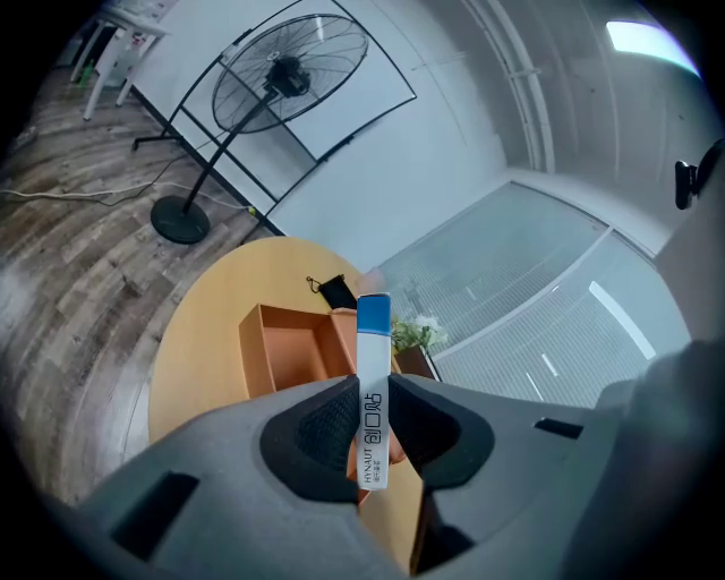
the open box near (284, 344) depth estimate: 22 centimetres
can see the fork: no
